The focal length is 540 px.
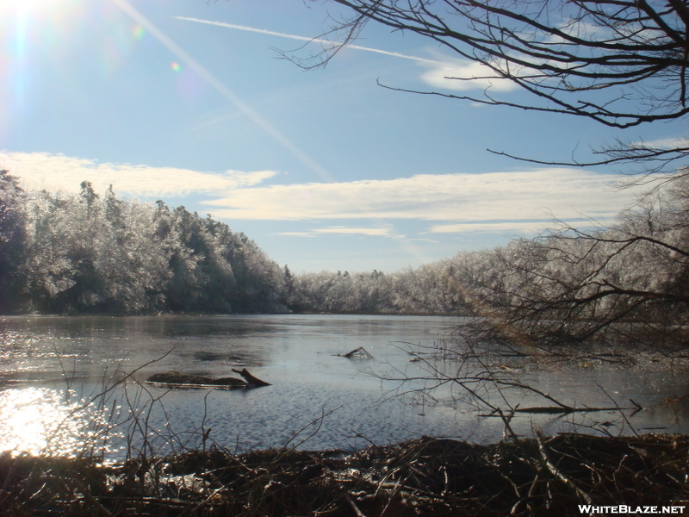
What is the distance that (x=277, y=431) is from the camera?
1006cm

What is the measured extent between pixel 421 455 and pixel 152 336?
2710cm

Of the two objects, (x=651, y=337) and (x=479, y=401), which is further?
(x=479, y=401)

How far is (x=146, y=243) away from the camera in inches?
2645

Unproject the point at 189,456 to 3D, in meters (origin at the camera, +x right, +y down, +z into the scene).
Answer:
(-1.43, 1.81, 4.92)

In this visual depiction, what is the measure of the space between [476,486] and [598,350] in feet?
13.4

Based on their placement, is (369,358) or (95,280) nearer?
(369,358)

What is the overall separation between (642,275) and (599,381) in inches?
451

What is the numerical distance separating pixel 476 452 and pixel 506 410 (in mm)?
7336

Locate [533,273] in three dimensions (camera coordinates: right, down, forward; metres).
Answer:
(2.20, 0.18, 6.24)

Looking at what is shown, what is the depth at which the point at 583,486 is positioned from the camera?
4090mm

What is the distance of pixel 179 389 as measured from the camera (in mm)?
13883

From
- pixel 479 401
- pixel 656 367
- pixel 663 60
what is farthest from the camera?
pixel 656 367

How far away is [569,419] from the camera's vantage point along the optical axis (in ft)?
37.3

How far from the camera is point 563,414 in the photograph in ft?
38.1

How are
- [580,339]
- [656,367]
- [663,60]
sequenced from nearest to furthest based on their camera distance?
1. [663,60]
2. [580,339]
3. [656,367]

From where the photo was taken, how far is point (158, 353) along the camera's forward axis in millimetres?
20703

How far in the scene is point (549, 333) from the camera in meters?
5.88

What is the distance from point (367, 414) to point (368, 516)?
8039 millimetres

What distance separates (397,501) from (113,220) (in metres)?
68.8

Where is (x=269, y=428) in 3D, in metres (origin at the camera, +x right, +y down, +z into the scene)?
(-1.44, 3.26, 10.27)

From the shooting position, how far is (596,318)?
19.4 feet

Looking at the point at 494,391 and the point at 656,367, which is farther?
the point at 656,367
